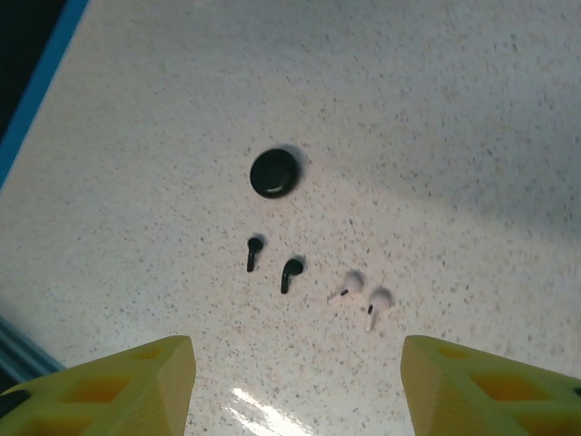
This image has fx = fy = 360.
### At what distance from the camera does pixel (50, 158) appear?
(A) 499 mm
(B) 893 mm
(A) 499 mm

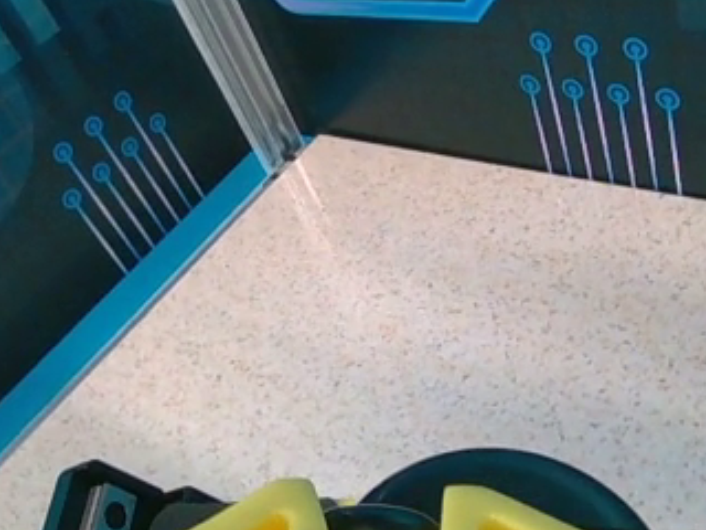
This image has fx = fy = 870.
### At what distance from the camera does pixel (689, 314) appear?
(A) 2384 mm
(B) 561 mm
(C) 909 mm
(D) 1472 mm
(B) 561 mm

